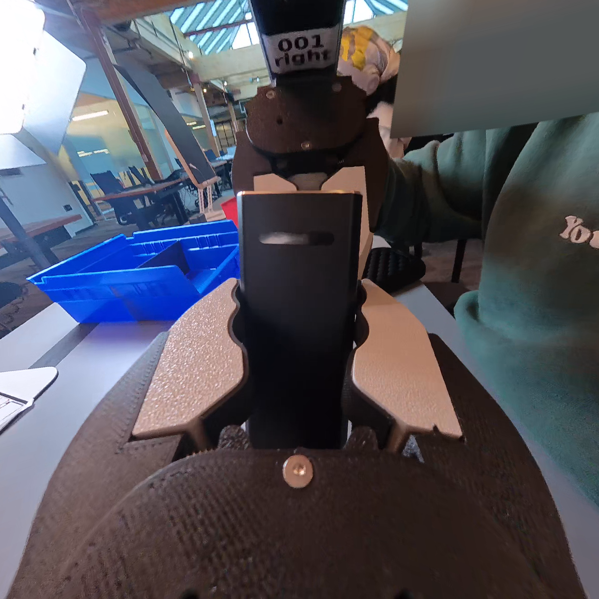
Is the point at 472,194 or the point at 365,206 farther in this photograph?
the point at 472,194

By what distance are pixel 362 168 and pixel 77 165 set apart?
690.3 cm

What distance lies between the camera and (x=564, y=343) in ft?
0.591

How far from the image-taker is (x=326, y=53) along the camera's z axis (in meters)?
0.140

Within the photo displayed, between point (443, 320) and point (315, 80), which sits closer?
point (315, 80)

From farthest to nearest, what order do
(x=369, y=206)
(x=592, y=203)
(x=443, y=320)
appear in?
(x=443, y=320)
(x=592, y=203)
(x=369, y=206)

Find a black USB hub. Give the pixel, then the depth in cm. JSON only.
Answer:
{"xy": [298, 308], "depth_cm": 10.8}

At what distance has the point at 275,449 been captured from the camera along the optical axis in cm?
12.9

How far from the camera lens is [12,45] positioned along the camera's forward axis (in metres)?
0.429

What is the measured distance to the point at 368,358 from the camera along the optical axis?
0.264 ft

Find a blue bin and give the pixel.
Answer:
(139, 269)

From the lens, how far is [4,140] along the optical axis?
1.734 feet

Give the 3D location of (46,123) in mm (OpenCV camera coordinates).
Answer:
(-538, -374, 535)

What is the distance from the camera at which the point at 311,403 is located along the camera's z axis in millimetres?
119

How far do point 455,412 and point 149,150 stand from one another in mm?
6058

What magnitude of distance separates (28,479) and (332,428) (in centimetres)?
30.5

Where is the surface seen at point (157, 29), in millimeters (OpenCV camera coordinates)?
(-2708, -5157, 4800)

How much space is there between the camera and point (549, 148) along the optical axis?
210 millimetres

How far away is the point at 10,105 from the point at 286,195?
78.3 cm
